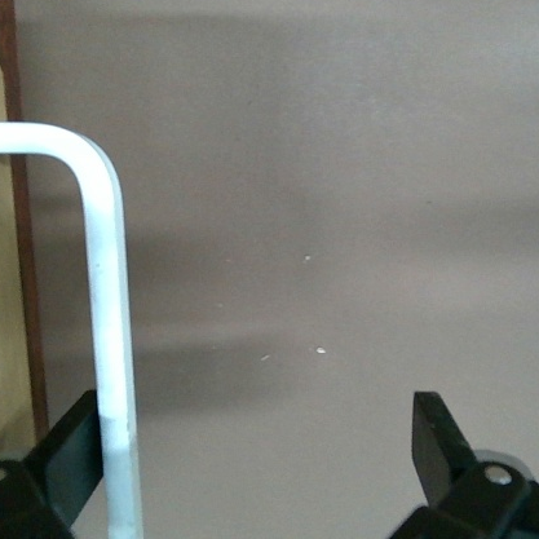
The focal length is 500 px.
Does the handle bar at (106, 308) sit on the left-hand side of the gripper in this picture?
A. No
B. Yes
B

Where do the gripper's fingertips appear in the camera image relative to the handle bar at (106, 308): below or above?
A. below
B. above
A

